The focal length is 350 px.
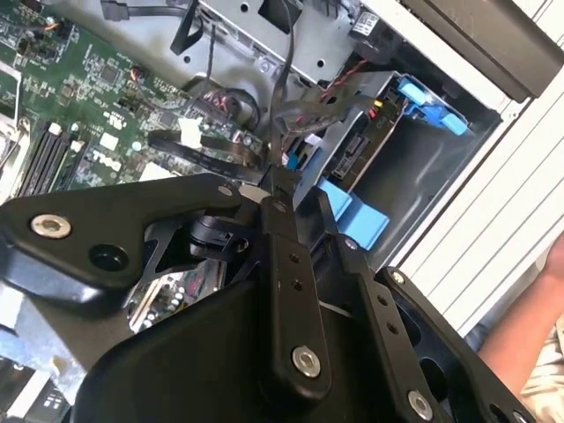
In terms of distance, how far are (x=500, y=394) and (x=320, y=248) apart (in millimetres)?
66

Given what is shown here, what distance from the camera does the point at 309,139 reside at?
257 mm

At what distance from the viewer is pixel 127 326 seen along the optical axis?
69mm

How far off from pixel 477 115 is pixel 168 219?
192mm

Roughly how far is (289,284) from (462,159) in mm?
179

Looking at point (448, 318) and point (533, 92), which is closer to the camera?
point (533, 92)

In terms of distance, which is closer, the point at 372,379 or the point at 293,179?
the point at 372,379

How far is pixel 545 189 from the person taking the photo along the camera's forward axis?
413 millimetres

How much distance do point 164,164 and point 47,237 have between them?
0.28 m

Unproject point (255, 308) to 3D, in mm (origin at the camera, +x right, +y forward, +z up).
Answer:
(-6, 81, -23)

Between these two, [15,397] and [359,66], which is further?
[15,397]

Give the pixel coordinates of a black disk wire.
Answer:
(285, 106)

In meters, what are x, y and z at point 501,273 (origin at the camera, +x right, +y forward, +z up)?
(0.290, 0.454, -0.082)

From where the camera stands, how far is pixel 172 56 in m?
0.31

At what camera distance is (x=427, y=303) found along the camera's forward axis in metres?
0.11

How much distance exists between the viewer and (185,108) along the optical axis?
0.31m

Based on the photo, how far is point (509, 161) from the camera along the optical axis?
15.49 inches

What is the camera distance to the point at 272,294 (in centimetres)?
7.7
